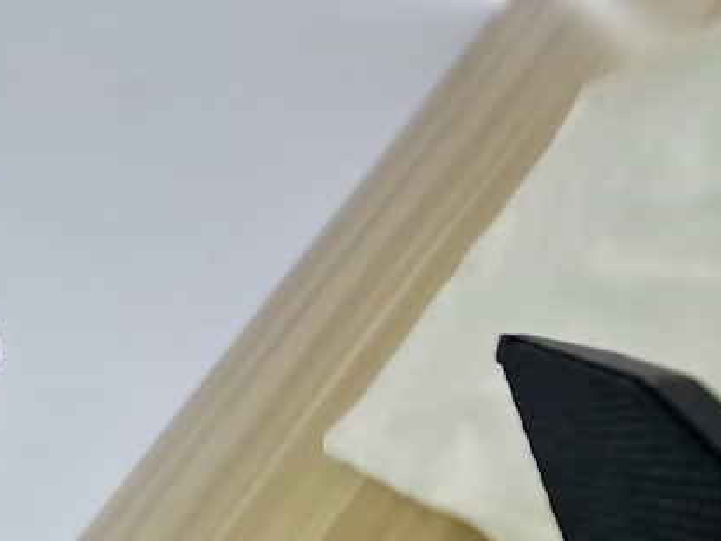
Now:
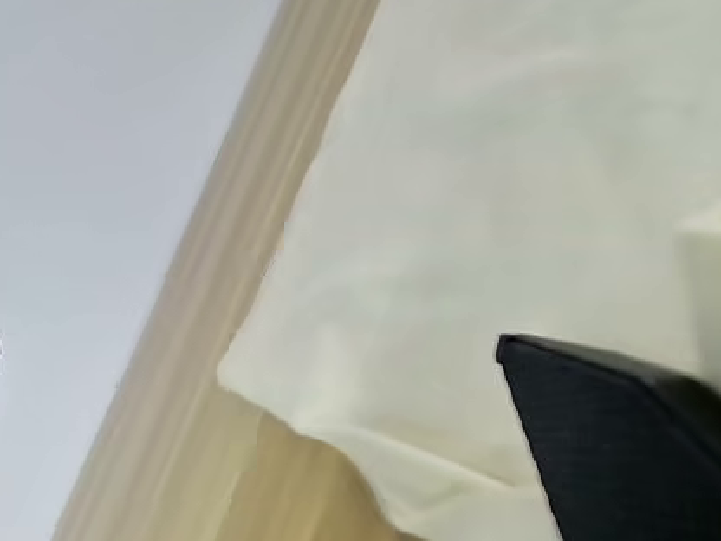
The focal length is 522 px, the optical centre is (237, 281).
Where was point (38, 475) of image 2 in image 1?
[95, 494]
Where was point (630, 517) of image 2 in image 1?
on the gripper
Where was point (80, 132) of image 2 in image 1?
[212, 209]
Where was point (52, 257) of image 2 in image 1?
[161, 306]
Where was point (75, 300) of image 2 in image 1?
[169, 347]
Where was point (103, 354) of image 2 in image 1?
[178, 401]
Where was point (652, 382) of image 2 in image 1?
on the gripper
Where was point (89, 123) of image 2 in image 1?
[221, 203]
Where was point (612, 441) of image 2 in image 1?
on the gripper
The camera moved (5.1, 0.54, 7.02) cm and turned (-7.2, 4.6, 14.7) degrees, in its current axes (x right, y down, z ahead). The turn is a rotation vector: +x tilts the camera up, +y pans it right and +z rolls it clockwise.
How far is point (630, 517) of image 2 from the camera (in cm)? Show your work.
Same point in image 1: it moves with the camera, so can't triangulate
Depth ≈ 6.4 cm
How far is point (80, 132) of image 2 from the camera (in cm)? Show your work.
Same point in image 1: (212, 209)
Lens distortion: small
With the camera's turn undone = (212, 209) rotated by (7.2, -4.6, -14.7) degrees = (142, 155)
Disparity in x = 142 − 80 = 62 px
Pixels from centre = 142 − 237 = -95 px
Depth = (focal length × move right − pixels from centre × move ahead) ÷ disparity = (522 × 5.1 − (-95) × 7.02) ÷ 62 = (2662.2 − (-666.9)) ÷ 62 = 3329.1 ÷ 62 = 53.7 cm
